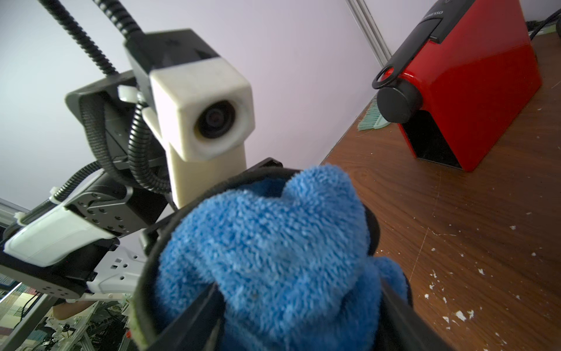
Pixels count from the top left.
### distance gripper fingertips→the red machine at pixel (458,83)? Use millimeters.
333 millimeters.

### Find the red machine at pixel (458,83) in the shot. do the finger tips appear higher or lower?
Lower.

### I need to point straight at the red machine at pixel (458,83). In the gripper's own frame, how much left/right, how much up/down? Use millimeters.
Right: 229 millimeters, up: 75 millimeters.

